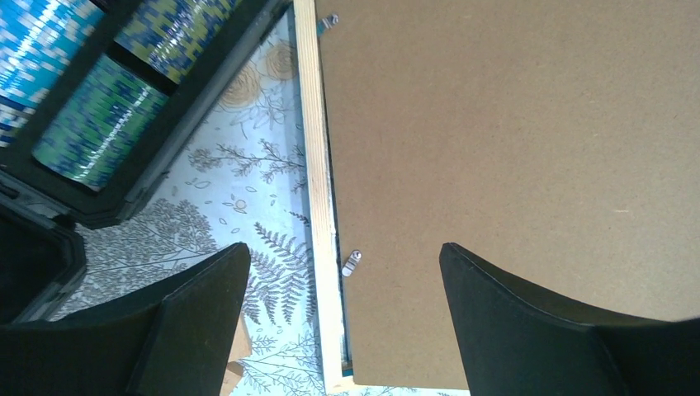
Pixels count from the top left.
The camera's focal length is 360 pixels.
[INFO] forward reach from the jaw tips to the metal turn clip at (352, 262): 6.3 cm.
